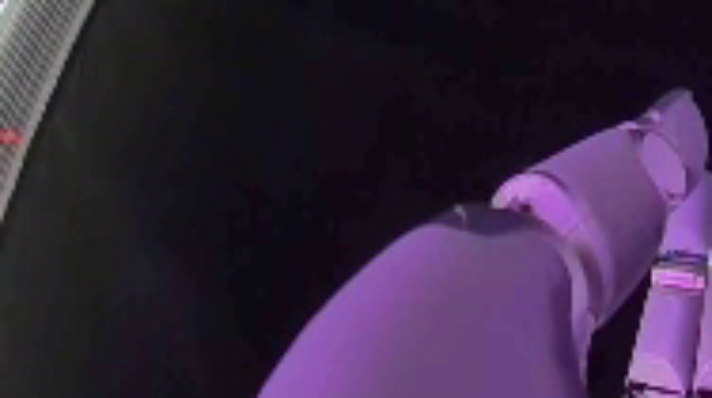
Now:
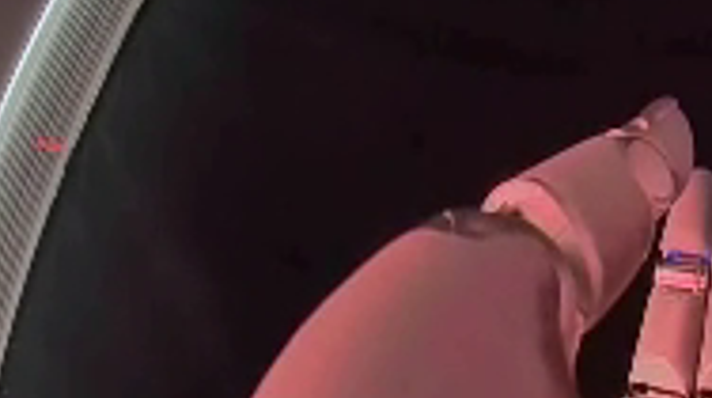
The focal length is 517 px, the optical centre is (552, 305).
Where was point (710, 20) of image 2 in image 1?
out of view
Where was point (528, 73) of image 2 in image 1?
[486, 52]
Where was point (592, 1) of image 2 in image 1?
out of view
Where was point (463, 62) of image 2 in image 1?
[423, 42]
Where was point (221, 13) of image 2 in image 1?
out of view
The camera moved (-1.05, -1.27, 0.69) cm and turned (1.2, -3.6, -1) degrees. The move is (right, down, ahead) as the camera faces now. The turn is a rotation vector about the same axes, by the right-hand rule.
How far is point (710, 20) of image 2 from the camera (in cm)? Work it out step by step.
Match in image 1: out of view, so can't triangulate
Depth ≈ 74.2 cm
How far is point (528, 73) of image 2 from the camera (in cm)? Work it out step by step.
Match in image 1: (486, 52)
Lens distortion: too large to triangulate
Depth ≈ 76.8 cm
